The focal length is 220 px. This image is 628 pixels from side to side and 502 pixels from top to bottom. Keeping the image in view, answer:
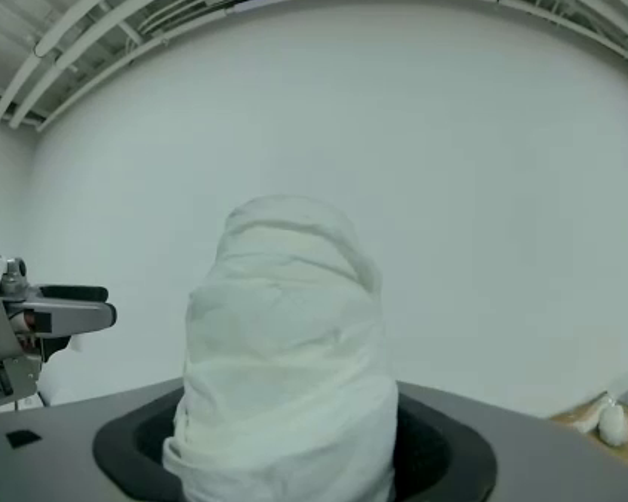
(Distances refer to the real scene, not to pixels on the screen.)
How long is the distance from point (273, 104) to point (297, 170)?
0.946ft

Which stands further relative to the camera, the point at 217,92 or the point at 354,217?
the point at 217,92

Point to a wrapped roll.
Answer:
(284,363)

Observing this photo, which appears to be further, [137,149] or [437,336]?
[137,149]

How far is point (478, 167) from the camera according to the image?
62.7cm

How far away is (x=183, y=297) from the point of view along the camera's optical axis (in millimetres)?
684

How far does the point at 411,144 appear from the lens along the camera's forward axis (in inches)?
25.86

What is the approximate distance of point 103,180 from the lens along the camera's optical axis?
0.80m

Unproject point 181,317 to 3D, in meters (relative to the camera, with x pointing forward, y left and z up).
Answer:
(0.678, 0.456, -0.228)

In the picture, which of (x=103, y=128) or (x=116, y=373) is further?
(x=103, y=128)

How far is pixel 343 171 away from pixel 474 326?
0.60m

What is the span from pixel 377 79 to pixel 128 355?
1.44m

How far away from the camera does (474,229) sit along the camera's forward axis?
0.61 metres

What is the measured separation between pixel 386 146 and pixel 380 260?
1.164 ft

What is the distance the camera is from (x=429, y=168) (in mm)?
643

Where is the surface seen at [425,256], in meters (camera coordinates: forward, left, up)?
(0.617, -0.318, -0.012)

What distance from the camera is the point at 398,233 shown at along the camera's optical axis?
2.073ft

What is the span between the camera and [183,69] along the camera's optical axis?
0.81 m
